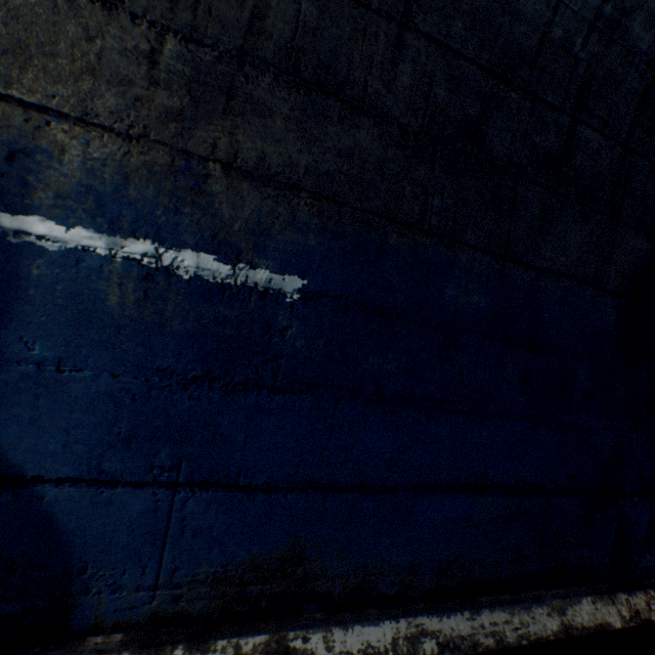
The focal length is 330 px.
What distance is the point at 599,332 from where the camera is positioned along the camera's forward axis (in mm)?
1556

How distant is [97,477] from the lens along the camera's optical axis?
933 mm

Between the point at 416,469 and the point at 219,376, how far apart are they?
823mm

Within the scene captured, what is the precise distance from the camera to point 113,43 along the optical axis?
90 centimetres

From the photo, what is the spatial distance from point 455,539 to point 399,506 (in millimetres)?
325

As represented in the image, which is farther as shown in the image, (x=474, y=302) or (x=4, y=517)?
(x=474, y=302)

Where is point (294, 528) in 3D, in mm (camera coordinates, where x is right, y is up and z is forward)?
(-114, -689, 1122)

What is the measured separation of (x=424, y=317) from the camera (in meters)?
1.25

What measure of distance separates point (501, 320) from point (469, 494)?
0.73 metres

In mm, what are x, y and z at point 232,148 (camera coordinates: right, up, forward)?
(-292, 551, 1011)

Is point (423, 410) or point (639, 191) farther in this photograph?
point (639, 191)

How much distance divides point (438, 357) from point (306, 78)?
1080mm

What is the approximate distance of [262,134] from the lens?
104 centimetres

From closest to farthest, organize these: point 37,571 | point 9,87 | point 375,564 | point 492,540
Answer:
point 9,87
point 37,571
point 375,564
point 492,540

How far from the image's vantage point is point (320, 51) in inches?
42.6

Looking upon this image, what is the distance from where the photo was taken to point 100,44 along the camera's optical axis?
2.93 ft

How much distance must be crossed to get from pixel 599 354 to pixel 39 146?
2.25 metres

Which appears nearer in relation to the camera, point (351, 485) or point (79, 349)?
point (79, 349)

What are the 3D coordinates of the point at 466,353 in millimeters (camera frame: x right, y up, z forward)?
(558, -105, 1318)

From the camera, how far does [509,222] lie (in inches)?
53.5

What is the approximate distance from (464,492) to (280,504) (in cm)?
76

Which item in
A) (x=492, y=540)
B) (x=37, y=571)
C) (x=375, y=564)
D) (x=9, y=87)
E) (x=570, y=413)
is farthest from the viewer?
(x=570, y=413)

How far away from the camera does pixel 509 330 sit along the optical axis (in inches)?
54.4
